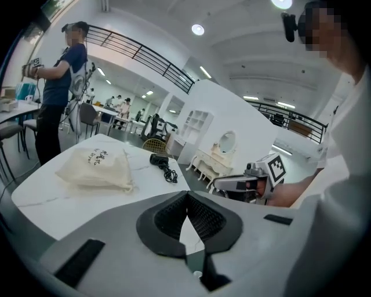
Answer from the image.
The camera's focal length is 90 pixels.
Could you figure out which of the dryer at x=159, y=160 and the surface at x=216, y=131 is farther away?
surface at x=216, y=131
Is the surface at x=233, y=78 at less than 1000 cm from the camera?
yes
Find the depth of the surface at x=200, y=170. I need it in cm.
272.5
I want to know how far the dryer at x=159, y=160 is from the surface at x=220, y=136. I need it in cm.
240.7
